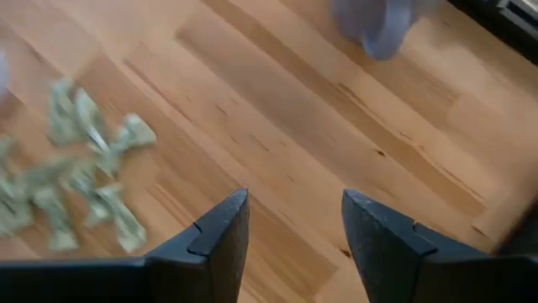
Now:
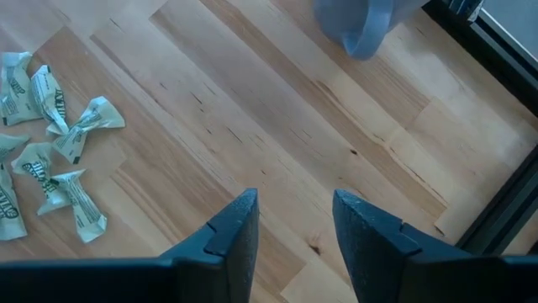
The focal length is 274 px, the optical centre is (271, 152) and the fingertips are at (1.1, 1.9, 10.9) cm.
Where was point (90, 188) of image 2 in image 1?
[129, 201]
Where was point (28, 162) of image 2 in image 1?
[74, 179]
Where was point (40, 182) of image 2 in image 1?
[86, 197]
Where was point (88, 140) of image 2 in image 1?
[125, 156]
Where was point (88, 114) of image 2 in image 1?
[123, 132]
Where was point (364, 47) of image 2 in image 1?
[384, 45]
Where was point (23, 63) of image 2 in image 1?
[66, 90]
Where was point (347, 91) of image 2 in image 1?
[370, 91]
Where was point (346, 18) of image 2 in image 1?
[364, 17]
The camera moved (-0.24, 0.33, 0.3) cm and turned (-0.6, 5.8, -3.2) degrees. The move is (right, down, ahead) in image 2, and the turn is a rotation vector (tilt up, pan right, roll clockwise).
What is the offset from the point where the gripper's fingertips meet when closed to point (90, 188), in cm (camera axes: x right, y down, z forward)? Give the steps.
Match in image 1: (129, 201)
Lens distortion: small
Corrected for the turn = (129, 201) rotated by (0.6, -5.8, 3.2) degrees = (89, 192)
Shift in y = 192 - 188 = 4 px, too small to triangulate
Estimated depth ≈ 22.2 cm
Right of the camera ≈ -14.8 cm
Down from the camera ≈ 3.0 cm
From the fingertips = (right, down, depth) - fingertips = (-14.8, 3.0, 22.2) - (1.1, 1.9, 10.9) = (-15.9, 1.1, 11.3) cm
Would the fingertips close on that exact spot? no
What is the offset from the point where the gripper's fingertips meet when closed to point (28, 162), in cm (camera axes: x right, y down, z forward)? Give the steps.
Match in image 1: (74, 179)
Lens distortion: small
Corrected for the turn = (74, 179) rotated by (0.6, -5.8, 3.2) degrees = (27, 165)
Shift in y = 165 - 162 = 3 px, too small to triangulate
Estimated depth ≈ 21.1 cm
Right of the camera ≈ -19.0 cm
Down from the camera ≈ 0.8 cm
From the fingertips = (right, down, depth) - fingertips = (-19.0, 0.8, 21.1) - (1.1, 1.9, 10.9) = (-20.1, -1.1, 10.2) cm
Would the fingertips close on that exact spot? no
